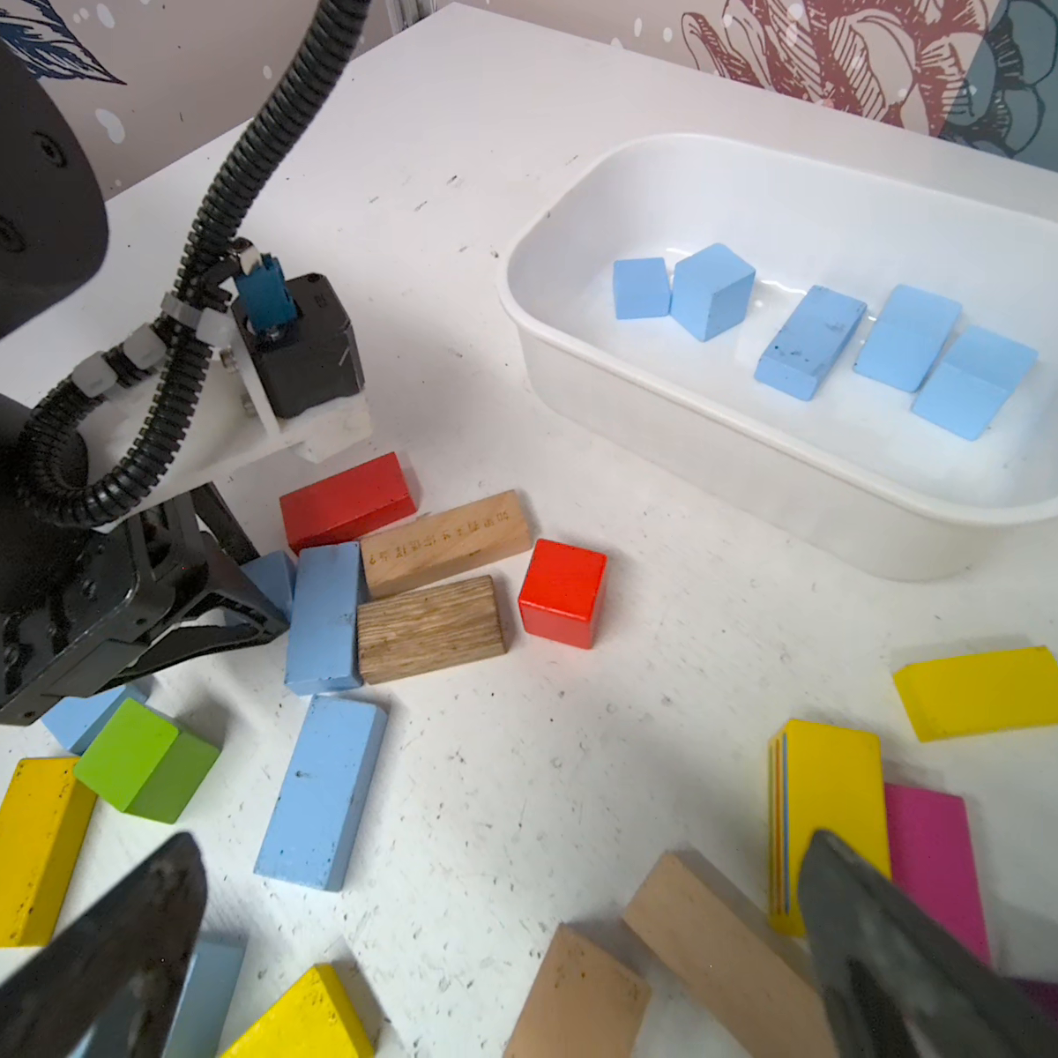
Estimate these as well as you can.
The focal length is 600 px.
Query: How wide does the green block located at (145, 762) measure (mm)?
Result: Approximately 40 millimeters.
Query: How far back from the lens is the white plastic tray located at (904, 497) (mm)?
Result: Approximately 193 millimeters.
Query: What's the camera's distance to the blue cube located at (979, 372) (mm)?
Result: Approximately 256 millimeters.
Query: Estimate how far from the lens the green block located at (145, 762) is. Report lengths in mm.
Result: Approximately 216 millimeters.
